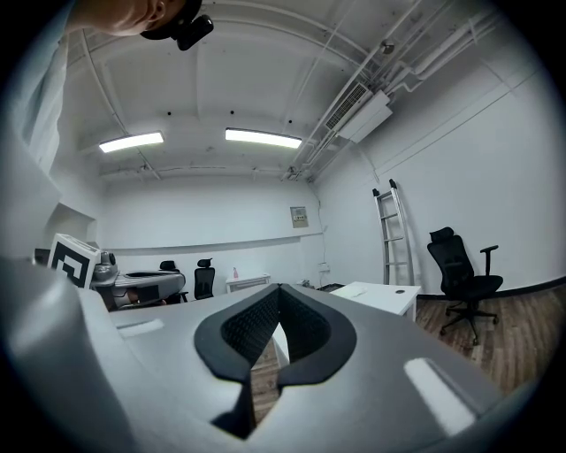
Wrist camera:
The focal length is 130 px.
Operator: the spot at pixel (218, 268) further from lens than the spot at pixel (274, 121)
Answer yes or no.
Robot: Yes
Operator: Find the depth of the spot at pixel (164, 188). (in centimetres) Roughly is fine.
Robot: 217
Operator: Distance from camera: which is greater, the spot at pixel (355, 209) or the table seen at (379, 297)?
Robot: spot at pixel (355, 209)
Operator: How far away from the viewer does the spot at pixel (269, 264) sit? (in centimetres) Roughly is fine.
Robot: 262
